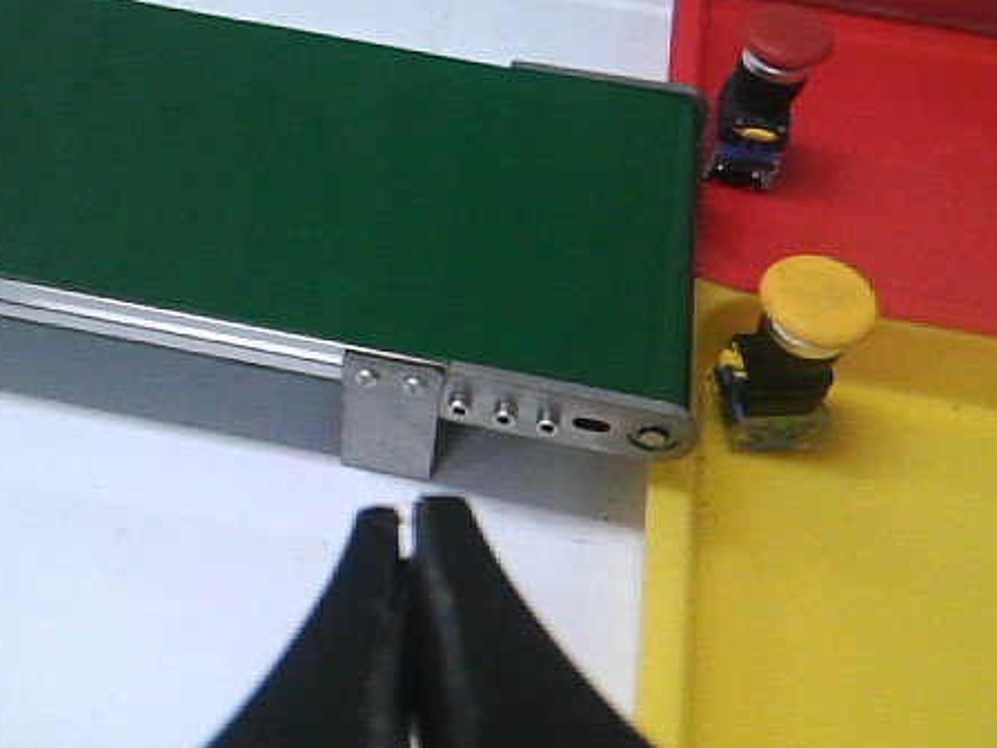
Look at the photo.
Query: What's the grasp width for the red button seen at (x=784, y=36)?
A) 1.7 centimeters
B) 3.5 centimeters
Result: B
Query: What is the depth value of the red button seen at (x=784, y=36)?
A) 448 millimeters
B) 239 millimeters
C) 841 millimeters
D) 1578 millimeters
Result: A
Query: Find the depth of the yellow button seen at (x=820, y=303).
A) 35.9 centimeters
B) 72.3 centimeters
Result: A
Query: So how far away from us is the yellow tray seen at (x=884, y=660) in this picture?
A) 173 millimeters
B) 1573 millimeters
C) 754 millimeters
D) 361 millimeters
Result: D
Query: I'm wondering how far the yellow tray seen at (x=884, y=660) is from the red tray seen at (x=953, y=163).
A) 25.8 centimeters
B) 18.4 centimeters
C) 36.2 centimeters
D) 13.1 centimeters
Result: A
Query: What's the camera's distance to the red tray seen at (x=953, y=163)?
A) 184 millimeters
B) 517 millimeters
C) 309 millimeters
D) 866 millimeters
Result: B
